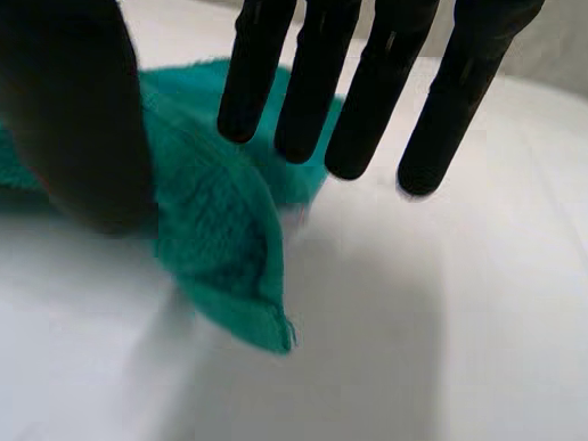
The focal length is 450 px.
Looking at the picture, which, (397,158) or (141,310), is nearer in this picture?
(141,310)

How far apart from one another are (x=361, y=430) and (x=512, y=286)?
12.1 centimetres

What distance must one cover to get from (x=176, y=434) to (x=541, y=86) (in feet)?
2.053

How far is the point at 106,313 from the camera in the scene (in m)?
0.162

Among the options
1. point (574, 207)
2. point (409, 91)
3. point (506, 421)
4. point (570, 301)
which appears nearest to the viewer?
point (506, 421)

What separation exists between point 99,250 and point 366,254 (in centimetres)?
12.4

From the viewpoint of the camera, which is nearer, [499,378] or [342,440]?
[342,440]

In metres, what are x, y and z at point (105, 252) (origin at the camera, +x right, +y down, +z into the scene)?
(-0.080, 0.014, 0.186)

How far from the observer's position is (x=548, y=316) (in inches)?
8.44

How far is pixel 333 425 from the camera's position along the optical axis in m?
0.147

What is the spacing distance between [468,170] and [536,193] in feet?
0.152

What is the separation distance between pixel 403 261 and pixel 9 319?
17.1cm

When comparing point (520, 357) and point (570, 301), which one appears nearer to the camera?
point (520, 357)

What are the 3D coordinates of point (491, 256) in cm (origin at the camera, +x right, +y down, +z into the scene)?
(10.4, 1.9, 24.4)

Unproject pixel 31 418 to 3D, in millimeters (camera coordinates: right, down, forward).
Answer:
(-77, 58, 126)

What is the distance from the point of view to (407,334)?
0.610 ft

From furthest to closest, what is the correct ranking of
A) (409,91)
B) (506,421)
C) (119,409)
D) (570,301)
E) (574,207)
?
1. (409,91)
2. (574,207)
3. (570,301)
4. (506,421)
5. (119,409)

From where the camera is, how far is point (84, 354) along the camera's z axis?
0.480 ft

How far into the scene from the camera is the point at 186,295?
0.175 meters

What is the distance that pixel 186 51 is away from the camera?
0.412 meters

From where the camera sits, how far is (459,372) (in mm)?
176

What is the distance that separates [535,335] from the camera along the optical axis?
0.202 meters

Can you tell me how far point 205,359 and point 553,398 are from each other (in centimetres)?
13.2
